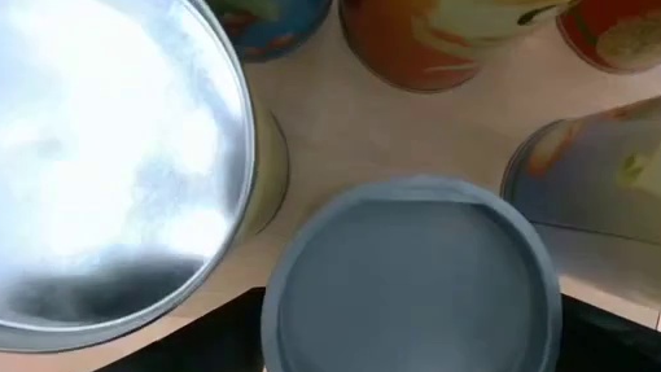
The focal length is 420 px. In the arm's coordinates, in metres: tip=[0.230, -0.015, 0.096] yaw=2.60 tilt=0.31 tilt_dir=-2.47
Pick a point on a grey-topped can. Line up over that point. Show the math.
Grey-topped can: pixel (416, 313)
Spot straight below the gripper: (406, 302)
Error right in the image ≈ 0.000 m
Error up in the image ≈ 0.000 m
Image right, in the arm's axes = (cos(yaw), sin(yaw)) = (cos(2.60), sin(2.60)) = (-0.857, 0.516)
Image up, in the arm's axes = (-sin(yaw), cos(yaw)) = (-0.516, -0.857)
Move = error right × image right + error up × image up = 0.000 × (-0.857, 0.516) + 0.000 × (-0.516, -0.857) = (0.000, 0.000) m
Goal = tip + move = (0.230, -0.015) + (0.000, 0.000) = (0.230, -0.015) m
Length of the move = √(0.000² + 0.000²) = 0.000 m
Lined up before moving (within 0.02 m)? 0.000 < 0.02, so yes
